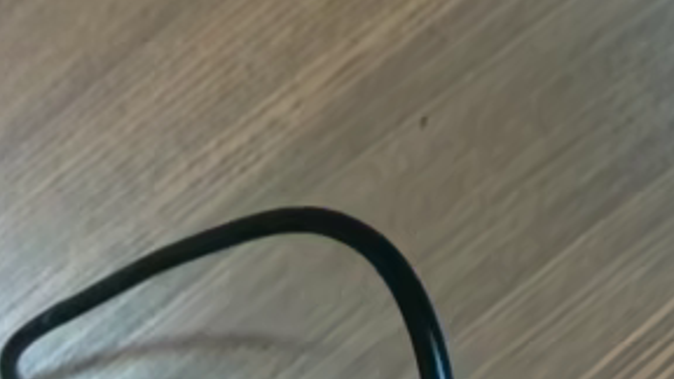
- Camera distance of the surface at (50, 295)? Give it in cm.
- 25.4 centimeters
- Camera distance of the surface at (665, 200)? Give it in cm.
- 23.3 centimeters
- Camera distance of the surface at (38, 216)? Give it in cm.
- 25.3 centimeters
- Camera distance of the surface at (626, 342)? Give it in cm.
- 23.5 centimeters
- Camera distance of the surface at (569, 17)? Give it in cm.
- 23.5 centimeters
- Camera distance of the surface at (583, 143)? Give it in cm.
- 23.5 centimeters
